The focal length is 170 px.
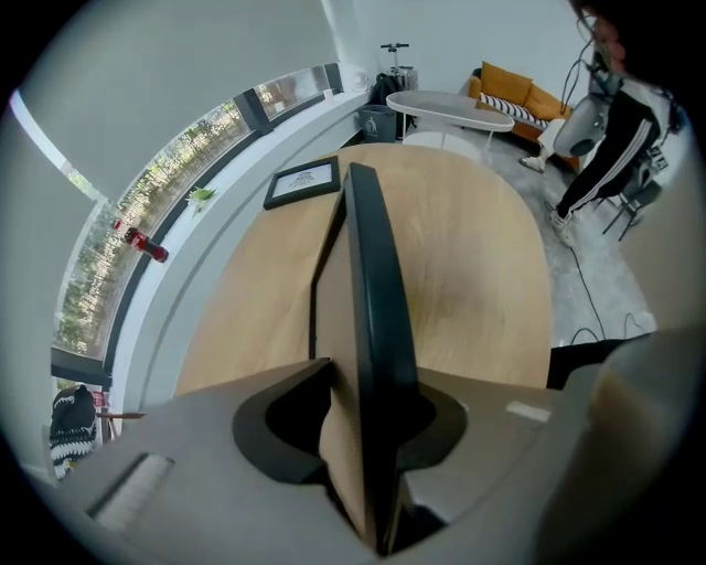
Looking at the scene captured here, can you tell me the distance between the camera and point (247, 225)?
698 millimetres

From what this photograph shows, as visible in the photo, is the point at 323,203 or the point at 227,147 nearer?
the point at 323,203

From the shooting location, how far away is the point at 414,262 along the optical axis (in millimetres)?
201

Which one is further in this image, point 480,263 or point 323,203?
point 323,203

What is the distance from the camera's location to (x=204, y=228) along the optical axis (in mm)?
516

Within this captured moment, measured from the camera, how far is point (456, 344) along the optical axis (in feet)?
0.508

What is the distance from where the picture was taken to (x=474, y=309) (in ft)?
0.540

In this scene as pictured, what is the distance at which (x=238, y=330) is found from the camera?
8.06 inches

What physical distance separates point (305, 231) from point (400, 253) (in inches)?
5.92

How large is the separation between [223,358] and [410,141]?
114.2 centimetres

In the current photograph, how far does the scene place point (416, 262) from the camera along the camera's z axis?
200 mm

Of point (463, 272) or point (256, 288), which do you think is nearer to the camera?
point (463, 272)

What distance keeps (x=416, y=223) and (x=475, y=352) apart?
182 mm

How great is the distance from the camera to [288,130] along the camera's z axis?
2.276 ft

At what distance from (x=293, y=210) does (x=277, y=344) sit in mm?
226

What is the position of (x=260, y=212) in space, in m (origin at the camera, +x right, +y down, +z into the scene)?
(-0.180, -0.136, 0.297)

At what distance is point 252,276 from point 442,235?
0.943 ft

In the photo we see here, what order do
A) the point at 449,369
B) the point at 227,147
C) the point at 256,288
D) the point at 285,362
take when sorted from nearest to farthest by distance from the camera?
the point at 449,369, the point at 285,362, the point at 256,288, the point at 227,147

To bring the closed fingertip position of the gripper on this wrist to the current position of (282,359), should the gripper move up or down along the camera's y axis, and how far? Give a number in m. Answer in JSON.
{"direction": "down", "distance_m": 0.042}

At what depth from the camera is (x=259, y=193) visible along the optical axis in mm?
682

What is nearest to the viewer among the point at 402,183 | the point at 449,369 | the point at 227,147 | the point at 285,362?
the point at 449,369

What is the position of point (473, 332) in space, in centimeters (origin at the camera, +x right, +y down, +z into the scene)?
(13.6, 5.8, 15.6)

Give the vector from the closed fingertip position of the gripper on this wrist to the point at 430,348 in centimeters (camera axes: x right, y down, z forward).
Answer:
(7.7, 1.9, 4.9)

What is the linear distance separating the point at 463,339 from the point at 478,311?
0.123ft

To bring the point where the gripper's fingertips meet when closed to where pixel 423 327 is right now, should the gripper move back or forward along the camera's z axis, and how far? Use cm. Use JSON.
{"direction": "forward", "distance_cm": 5.9}

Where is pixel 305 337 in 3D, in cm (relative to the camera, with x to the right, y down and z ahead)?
(-5.4, 6.7, 18.7)

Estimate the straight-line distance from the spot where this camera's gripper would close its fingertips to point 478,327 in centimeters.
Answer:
14.3
